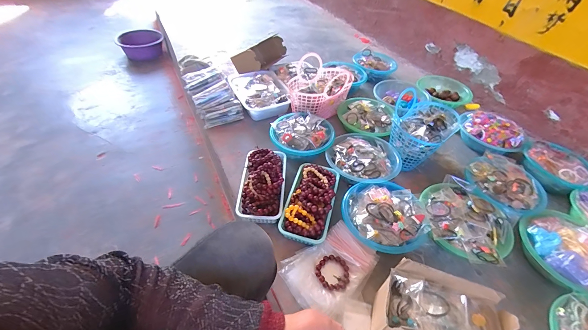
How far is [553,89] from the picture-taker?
3.343 feet

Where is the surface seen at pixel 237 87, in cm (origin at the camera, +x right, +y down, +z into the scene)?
(-24.6, -33.9, 119.1)

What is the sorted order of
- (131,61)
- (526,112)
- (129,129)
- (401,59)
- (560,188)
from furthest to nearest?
1. (131,61)
2. (401,59)
3. (129,129)
4. (526,112)
5. (560,188)

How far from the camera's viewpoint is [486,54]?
119.3 cm

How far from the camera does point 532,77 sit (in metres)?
1.062

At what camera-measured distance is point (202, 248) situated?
440mm

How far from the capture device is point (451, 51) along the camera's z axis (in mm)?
1323

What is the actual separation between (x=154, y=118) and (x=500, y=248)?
1.590 meters

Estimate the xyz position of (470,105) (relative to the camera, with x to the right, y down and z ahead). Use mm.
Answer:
(813, -274, 1258)

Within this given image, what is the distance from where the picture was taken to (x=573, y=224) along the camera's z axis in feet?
2.453

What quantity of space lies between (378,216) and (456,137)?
1.934ft

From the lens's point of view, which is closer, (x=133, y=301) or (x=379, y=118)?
(x=133, y=301)

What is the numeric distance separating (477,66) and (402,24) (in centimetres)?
48.8

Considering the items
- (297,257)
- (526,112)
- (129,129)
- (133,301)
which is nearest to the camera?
(133,301)

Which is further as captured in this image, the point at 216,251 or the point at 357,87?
the point at 357,87

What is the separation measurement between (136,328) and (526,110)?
1.459 m

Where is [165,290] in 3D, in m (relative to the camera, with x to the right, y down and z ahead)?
(-0.154, 0.150, 0.328)

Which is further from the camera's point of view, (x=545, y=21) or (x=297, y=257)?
(x=545, y=21)

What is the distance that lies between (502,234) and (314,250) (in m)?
0.488

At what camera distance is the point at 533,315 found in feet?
2.154

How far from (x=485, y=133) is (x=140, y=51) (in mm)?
2071

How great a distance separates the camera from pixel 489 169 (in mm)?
872

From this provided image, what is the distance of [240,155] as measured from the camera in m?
0.984
